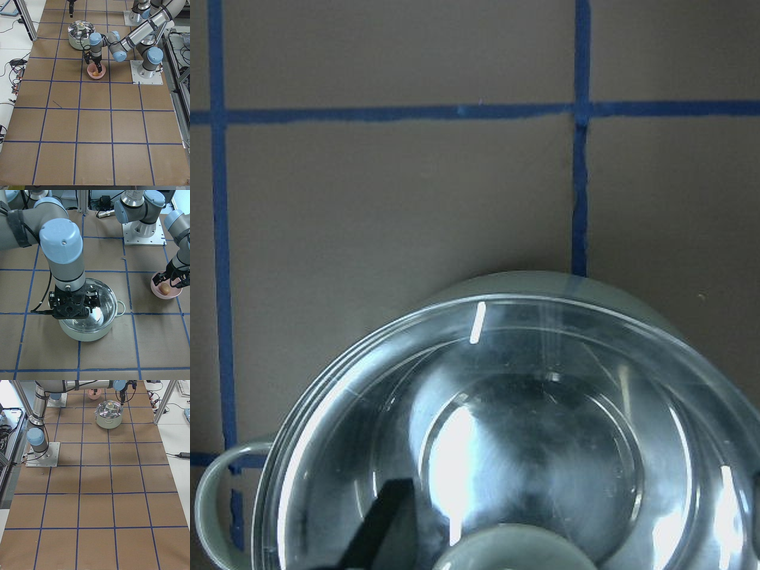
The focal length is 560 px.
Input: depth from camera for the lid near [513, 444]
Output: 13.6 inches
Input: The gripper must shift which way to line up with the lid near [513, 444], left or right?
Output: left
